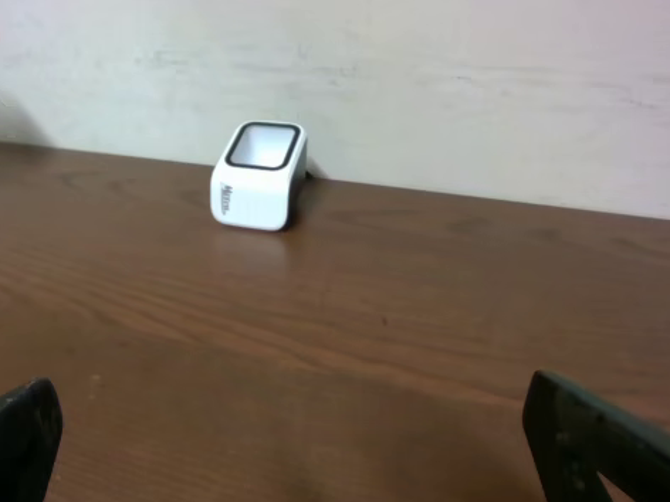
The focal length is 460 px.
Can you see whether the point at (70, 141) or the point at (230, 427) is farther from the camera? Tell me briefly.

The point at (70, 141) is further away.

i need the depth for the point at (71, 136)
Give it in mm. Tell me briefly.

It's 686 mm away.

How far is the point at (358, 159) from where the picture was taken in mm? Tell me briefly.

Around 603 mm.

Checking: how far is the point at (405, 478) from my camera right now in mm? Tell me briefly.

Looks like 262 mm.

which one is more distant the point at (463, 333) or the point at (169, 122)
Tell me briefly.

Probably the point at (169, 122).

